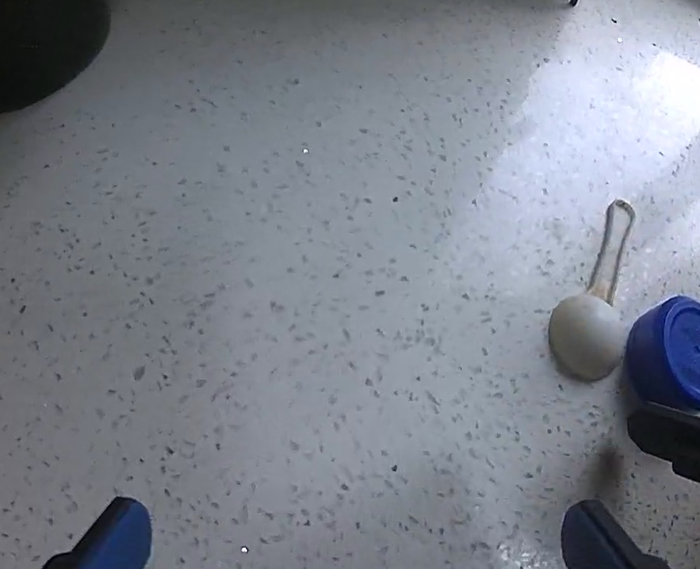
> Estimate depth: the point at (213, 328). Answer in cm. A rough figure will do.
Somewhere near 15 cm.
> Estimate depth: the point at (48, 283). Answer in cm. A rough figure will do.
Somewhere near 15 cm.
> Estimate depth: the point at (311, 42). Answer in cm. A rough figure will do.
Somewhere near 20 cm.
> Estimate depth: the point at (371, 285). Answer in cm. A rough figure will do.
Somewhere near 16 cm.
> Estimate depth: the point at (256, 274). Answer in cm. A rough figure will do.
Somewhere near 15 cm.
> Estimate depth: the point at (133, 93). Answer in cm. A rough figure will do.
Somewhere near 19 cm.
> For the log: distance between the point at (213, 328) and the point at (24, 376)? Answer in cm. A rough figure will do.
Just about 7 cm.
